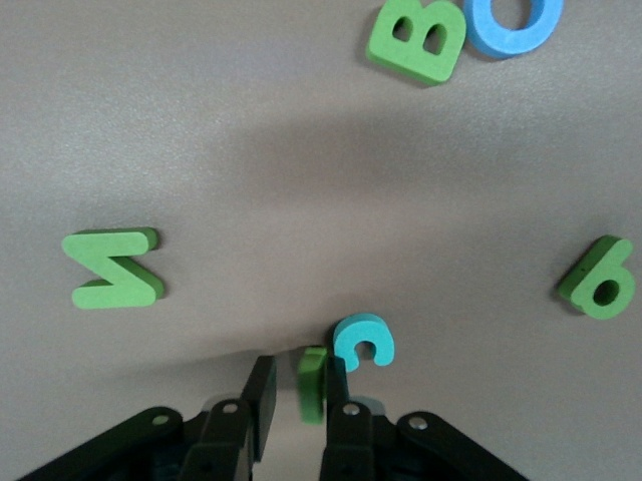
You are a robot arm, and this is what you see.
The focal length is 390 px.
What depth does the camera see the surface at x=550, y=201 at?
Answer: 6.2in.
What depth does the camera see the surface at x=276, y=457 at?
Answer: 7.0in.
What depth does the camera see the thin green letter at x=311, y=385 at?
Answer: 6.0in.
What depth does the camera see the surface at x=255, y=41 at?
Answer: 5.4in.
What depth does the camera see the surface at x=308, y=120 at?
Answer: 5.7in.
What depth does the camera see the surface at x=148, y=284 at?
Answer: 5.9in.
